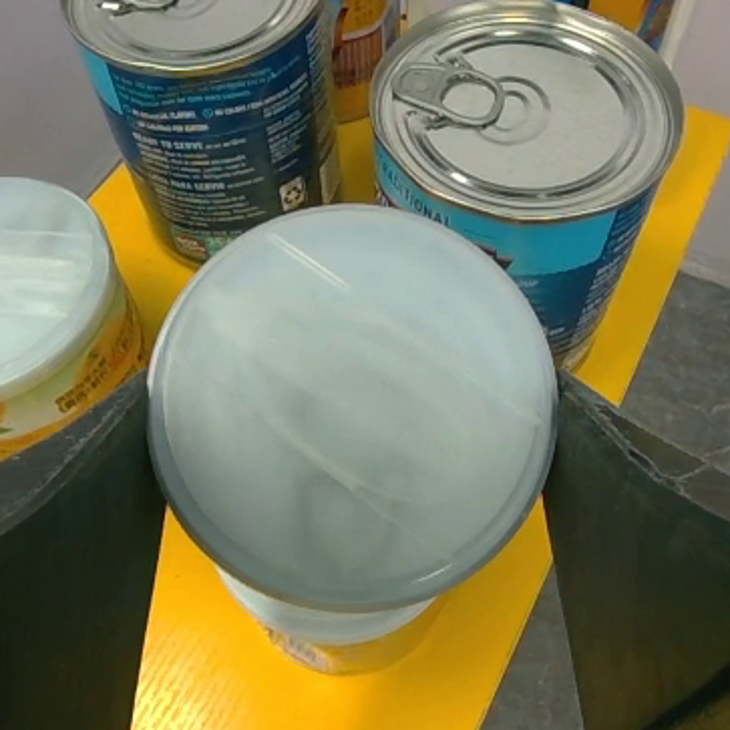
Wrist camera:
To grasp the white-lidded can, what opening width is needed?

Looks like 6.7 cm.

Give the depth of the white-lidded can relative to the camera.

12.5 cm.

